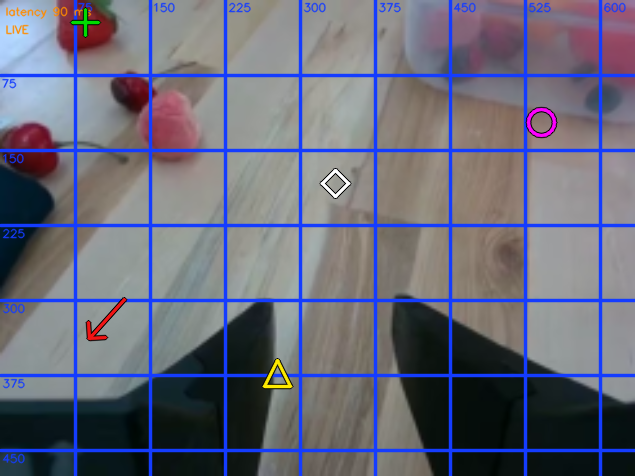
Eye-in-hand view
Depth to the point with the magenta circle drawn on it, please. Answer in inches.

9.2

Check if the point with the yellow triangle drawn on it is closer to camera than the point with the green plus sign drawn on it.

yes

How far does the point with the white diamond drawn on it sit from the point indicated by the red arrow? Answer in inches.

4.8

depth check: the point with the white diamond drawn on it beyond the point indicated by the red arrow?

yes

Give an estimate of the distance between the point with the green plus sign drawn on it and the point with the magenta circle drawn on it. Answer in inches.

10.6

